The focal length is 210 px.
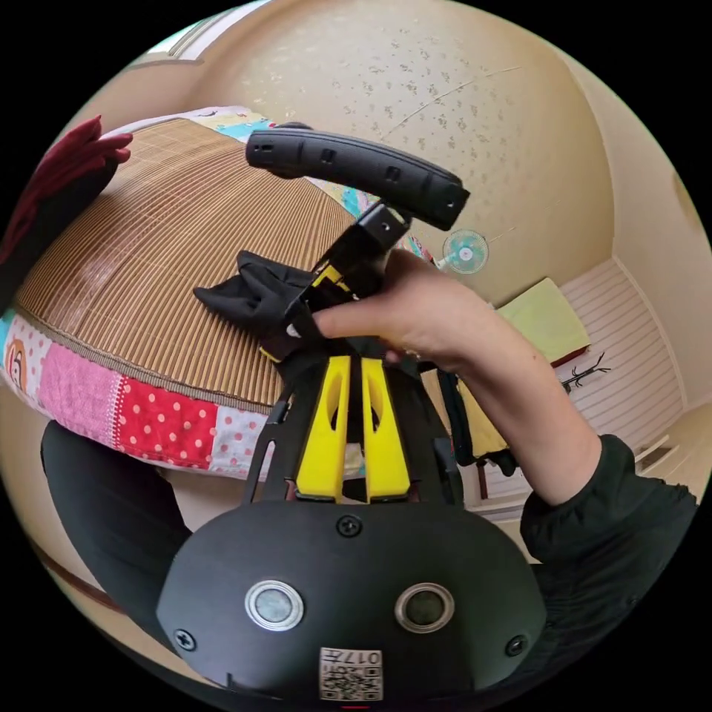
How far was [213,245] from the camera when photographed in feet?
1.018

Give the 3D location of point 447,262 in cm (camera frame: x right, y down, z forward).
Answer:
(83.8, -95.8, 175.9)

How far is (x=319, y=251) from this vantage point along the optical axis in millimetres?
554

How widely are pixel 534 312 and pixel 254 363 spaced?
2.998 m

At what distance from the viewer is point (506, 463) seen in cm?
71.4

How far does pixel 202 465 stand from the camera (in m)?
0.214

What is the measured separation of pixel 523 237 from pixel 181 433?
2881mm

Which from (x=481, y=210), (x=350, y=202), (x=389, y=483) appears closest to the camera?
(x=389, y=483)

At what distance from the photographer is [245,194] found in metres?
0.413

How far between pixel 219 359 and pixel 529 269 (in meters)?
3.106

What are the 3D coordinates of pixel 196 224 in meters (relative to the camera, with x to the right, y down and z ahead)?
(-0.329, -0.280, 0.289)

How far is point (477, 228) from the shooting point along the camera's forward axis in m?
1.643

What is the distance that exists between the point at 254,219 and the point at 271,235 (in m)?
0.067

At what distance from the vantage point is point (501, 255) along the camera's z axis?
1862 millimetres

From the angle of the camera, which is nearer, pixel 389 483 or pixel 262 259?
pixel 389 483

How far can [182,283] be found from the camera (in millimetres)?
247

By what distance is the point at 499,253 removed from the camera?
1843 millimetres

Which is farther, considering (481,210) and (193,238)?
(481,210)

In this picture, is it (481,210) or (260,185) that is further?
(481,210)

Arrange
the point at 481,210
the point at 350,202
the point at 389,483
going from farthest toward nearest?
the point at 481,210
the point at 350,202
the point at 389,483

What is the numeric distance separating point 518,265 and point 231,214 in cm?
285.0

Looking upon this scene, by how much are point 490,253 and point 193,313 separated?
102.12 inches

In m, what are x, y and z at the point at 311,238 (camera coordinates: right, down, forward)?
(-0.143, -0.371, 0.552)
